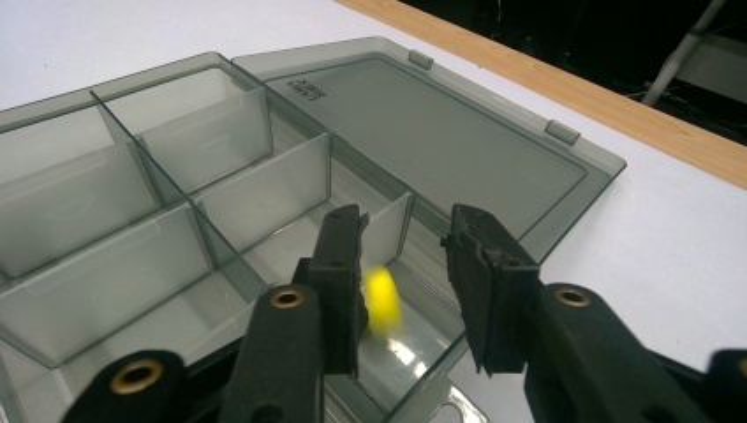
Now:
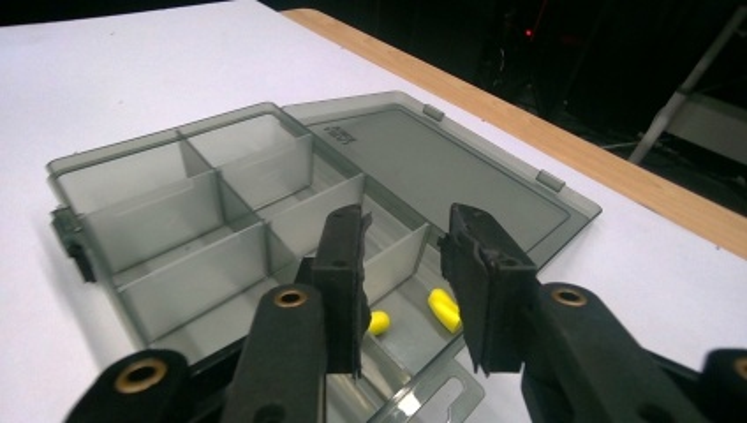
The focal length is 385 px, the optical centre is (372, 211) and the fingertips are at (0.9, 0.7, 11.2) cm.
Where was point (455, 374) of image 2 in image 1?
[450, 400]
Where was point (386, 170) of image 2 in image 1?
[362, 130]
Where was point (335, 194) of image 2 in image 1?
[295, 159]
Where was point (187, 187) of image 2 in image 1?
[97, 164]
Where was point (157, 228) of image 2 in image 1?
[66, 216]
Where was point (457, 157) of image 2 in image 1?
[449, 110]
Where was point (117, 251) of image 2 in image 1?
[13, 248]
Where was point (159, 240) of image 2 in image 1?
[74, 232]
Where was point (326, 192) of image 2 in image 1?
[283, 157]
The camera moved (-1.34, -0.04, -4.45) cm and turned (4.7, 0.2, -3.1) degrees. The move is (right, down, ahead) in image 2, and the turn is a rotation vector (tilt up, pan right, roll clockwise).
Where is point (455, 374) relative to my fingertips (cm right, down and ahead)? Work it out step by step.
Same point in image 1: (450, 400)
Lens distortion: small
Corrected for the turn = (450, 400) rotated by (-4.7, -0.2, 3.1) degrees = (440, 445)
Disparity in y = 445 - 374 = 71 px
Pixels from centre = 445 - 211 = 234 px
Depth = (focal length · move down - pixels from centre · move ahead) / disparity = (385 · (-0.04) - 234 · (-4.45)) / 71 = (-15.4 - (-1041.3)) / 71 = 1025.9 / 71 = 14.4 cm
Right of the camera = (x - centre x) · depth / focal length = (455 - 372) · 14.4 / 385 = 3.1 cm
Down from the camera = (y - centre y) · depth / focal length = (374 - 211) · 14.4 / 385 = 6.1 cm
Offset = (right, down, depth) - fingertips = (3.1, 6.1, 14.4) - (0.9, 0.7, 11.2) = (2.2, 5.4, 3.2) cm
Would the fingertips close on that exact spot? no
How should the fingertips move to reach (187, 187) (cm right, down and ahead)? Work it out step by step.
Same point in image 1: (97, 164)
Lens distortion: small
Corrected for the turn = (97, 164) rotated by (-4.7, -0.2, 3.1) degrees = (99, 181)
Disparity in x = 99 - 187 = -88 px
Pixels from centre = 99 - 372 = -273 px
Depth = (focal length · move right - pixels from centre · move ahead) / disparity = (385 · (-1.34) - (-273) · (-4.45)) / (-88) = (-515.9 - 1214.85) / (-88) = -1730.75 / (-88) = 19.7 cm
Right of the camera = (x - centre x) · depth / focal length = (187 - 372) · 19.7 / 385 = -9.5 cm
Down from the camera = (y - centre y) · depth / focal length = (187 - 211) · 19.7 / 385 = -1.2 cm
Offset = (right, down, depth) - fingertips = (-9.5, -1.2, 19.7) - (0.9, 0.7, 11.2) = (-10.4, -1.9, 8.5) cm
Would the fingertips close on that exact spot? no
